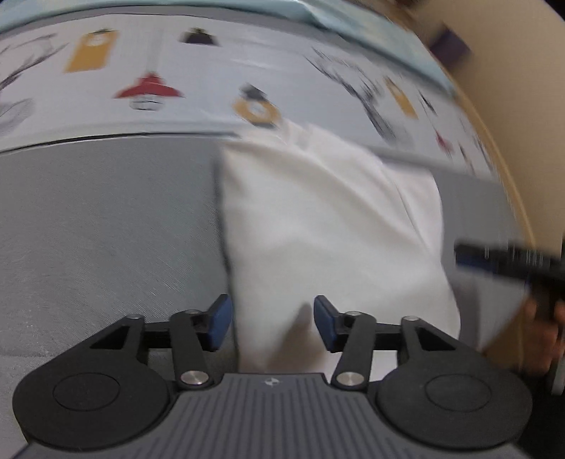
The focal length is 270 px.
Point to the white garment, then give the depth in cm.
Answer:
(328, 227), 21.8 cm

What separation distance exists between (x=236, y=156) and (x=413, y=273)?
0.191m

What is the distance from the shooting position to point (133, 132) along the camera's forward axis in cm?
23.2

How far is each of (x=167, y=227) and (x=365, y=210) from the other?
0.175 meters

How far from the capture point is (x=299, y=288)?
0.194 metres

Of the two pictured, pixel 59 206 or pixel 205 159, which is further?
pixel 205 159

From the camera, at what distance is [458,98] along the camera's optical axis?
834 mm

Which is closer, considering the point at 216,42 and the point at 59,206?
the point at 59,206

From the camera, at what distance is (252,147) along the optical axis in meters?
0.223

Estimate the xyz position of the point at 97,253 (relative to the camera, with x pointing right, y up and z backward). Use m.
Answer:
(-0.151, -0.019, -0.178)

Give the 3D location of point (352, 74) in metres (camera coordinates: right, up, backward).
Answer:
(0.149, 0.327, -0.479)

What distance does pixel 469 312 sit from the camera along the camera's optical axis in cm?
35.4

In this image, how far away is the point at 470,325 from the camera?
13.58 inches

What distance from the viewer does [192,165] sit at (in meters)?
0.246

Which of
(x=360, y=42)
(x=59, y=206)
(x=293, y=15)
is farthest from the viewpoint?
(x=360, y=42)

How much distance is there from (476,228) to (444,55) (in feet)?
4.036

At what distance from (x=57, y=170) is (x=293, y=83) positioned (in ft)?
1.140

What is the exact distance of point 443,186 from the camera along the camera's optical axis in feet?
1.489
